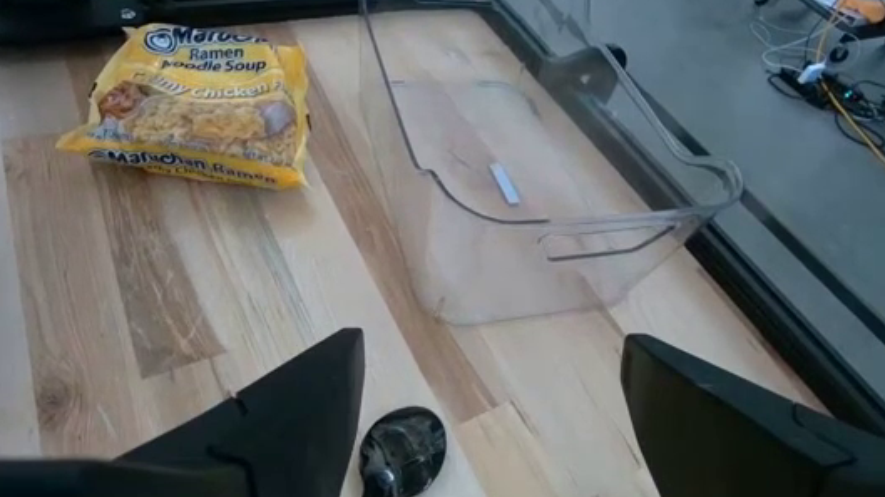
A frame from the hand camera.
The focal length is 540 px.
If sunlight bounced off a mirror at the yellow ramen packet seen at (198, 116) and landed on the black spoon seen at (402, 449), which way in the frame would the reflected light travel, left or right?
Answer:
right
If the black spoon seen at (402, 449) drifted to the right in the image and the yellow ramen packet seen at (198, 116) didn't move, would the two get closer horizontally?
Answer:
no
